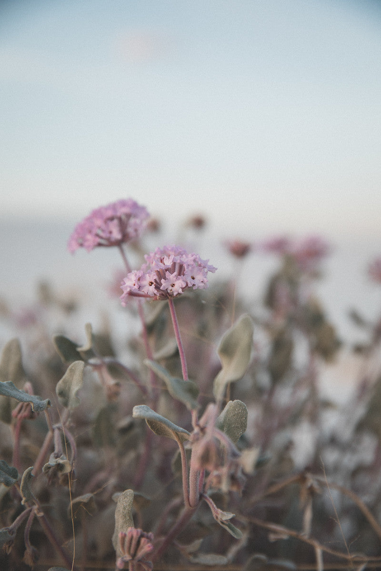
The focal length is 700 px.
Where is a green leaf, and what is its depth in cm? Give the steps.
Position in the image: (234, 354)
Edges: (218, 398), (247, 315)
Apparent size = sqrt((247 - 218)^2 + (398 - 315)^2) = 88 px
True size: about 4.1 cm
Distance from the camera = focal length * true size / apparent size = 700 * 4.1 / 88 = 32.6 cm
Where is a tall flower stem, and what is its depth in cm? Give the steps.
Position in the image: (144, 328)
Edges: (120, 243), (155, 400)
Apparent size = sqrt((155 - 120)^2 + (400 - 243)^2) = 161 px
True size: about 10.1 cm
Distance from the camera = focal length * true size / apparent size = 700 * 10.1 / 161 = 43.9 cm
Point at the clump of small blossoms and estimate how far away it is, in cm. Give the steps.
Position in the image: (166, 274)
Edges: (122, 286), (213, 266)
Apparent size = sqrt((213 - 122)^2 + (286 - 266)^2) = 93 px
True size: about 4.7 cm
Distance from the camera = focal length * true size / apparent size = 700 * 4.7 / 93 = 35.4 cm
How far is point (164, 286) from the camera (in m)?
0.345
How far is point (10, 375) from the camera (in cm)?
40.2
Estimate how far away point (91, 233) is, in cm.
43.6
